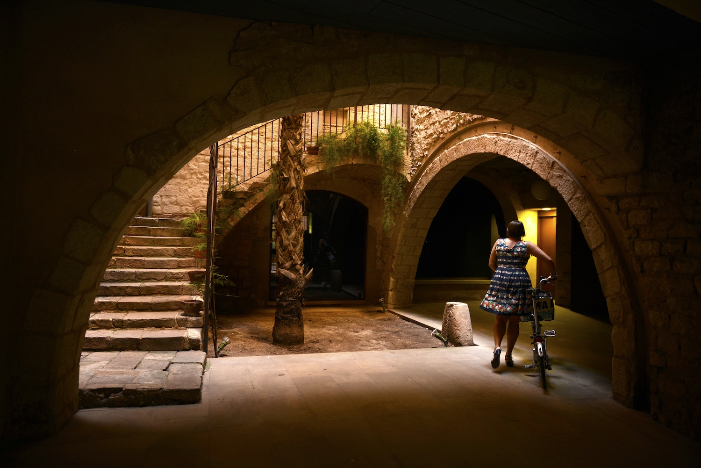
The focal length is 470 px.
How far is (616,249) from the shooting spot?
3764mm

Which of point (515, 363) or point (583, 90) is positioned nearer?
point (583, 90)

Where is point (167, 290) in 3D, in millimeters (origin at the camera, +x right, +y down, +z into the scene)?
(-2068, 634, 5258)

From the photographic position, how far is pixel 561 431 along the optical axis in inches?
118

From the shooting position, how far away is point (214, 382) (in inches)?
148

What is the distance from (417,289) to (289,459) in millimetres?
7841

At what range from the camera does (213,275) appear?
6.30 meters

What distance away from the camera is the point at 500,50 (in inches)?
117

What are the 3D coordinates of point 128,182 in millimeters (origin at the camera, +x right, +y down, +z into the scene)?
(-1208, -282, 2529)

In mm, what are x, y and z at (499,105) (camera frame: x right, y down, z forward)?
(1026, -880, 3195)

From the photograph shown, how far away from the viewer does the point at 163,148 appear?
2547mm

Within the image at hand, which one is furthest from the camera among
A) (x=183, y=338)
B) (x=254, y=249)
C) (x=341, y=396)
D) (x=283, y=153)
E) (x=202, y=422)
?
(x=254, y=249)

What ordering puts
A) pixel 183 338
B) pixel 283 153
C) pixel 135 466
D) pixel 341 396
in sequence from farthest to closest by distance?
pixel 283 153 → pixel 183 338 → pixel 341 396 → pixel 135 466

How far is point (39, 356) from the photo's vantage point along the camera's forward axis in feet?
8.29

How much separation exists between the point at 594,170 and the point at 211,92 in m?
2.88

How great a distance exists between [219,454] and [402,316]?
235 inches

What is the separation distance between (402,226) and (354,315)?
6.24 feet

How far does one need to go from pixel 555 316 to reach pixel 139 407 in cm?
696

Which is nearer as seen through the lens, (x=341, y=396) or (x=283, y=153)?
(x=341, y=396)

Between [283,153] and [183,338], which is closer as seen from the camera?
[183,338]

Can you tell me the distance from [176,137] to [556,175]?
3563 millimetres

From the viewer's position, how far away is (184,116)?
2566 millimetres

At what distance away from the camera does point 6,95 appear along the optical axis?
2.45m
